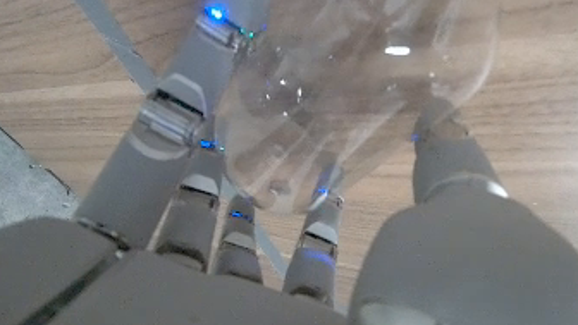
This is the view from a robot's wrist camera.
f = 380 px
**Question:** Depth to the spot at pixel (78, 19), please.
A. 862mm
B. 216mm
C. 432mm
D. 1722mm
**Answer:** B. 216mm

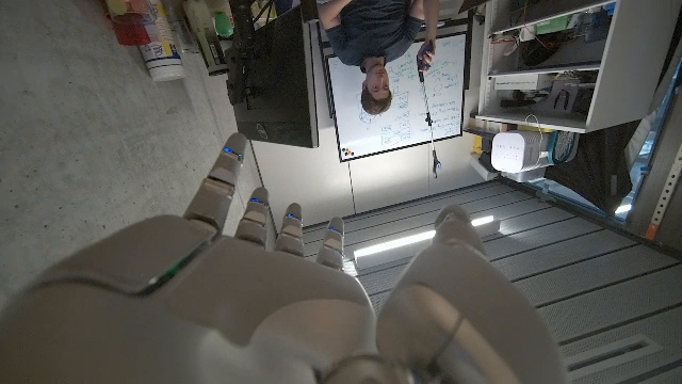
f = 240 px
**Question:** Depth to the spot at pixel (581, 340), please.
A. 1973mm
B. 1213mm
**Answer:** B. 1213mm

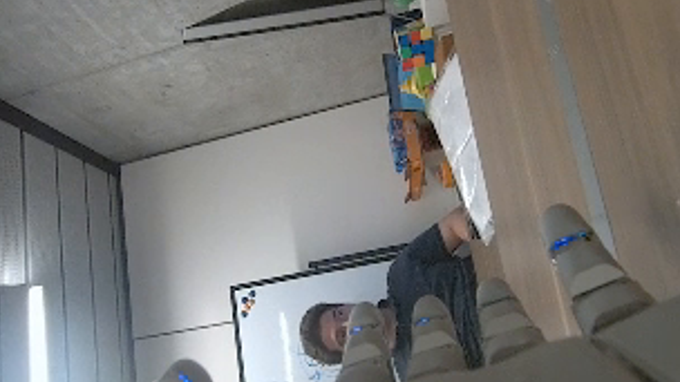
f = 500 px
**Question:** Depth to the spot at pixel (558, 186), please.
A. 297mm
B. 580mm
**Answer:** A. 297mm

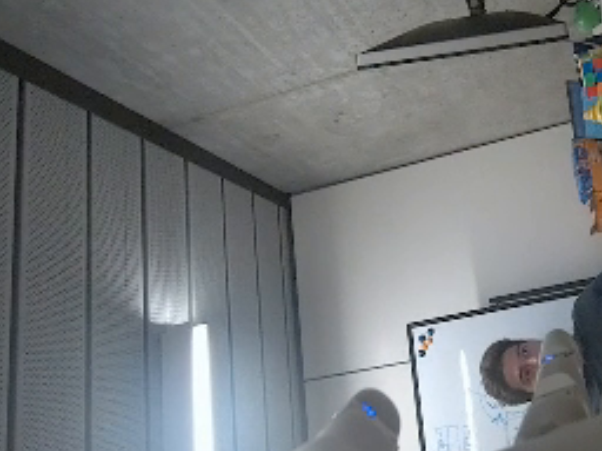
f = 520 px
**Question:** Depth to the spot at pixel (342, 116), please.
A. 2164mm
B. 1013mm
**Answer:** A. 2164mm

